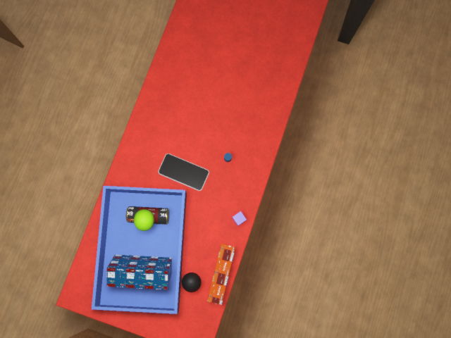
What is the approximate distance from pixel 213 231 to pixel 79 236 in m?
0.927

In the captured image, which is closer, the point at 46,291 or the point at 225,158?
the point at 225,158

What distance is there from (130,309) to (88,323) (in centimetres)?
83.4

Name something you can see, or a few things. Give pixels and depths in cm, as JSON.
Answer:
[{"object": "phone", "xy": [183, 172], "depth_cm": 171.9}, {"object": "ball", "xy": [191, 282], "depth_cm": 160.1}]

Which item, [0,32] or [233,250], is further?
[0,32]

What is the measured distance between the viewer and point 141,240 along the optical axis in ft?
5.519

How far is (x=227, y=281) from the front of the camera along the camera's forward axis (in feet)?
5.343

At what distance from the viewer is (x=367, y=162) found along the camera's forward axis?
96.19 inches

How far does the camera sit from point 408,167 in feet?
8.008

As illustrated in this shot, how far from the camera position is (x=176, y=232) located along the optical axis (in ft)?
5.539

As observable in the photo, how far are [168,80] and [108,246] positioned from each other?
1.957ft

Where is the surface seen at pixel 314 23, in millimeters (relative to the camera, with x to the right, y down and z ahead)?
(315, -514, 1829)

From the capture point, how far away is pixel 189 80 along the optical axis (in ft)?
5.861

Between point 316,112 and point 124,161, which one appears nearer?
point 124,161

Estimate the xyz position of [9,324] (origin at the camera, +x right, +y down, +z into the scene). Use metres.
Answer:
(-0.956, 0.691, 2.294)

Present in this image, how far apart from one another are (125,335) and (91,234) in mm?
798

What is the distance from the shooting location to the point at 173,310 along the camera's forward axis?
1.592m

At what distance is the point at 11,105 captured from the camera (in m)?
2.478
